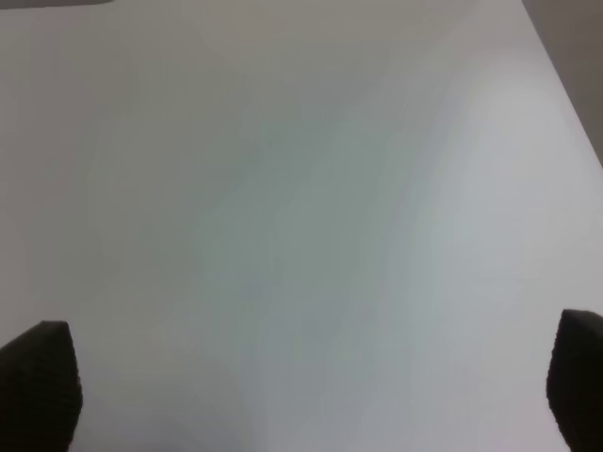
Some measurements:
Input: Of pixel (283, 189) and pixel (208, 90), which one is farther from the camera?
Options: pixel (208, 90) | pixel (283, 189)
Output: pixel (208, 90)
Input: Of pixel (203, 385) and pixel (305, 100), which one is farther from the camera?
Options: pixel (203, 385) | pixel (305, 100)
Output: pixel (305, 100)
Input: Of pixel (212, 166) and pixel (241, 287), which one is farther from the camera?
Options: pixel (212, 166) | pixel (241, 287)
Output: pixel (212, 166)
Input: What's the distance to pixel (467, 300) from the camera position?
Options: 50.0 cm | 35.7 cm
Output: 35.7 cm
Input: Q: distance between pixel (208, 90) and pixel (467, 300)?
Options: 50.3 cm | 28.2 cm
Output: 28.2 cm
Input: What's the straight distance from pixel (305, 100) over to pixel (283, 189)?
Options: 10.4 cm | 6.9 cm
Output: 10.4 cm
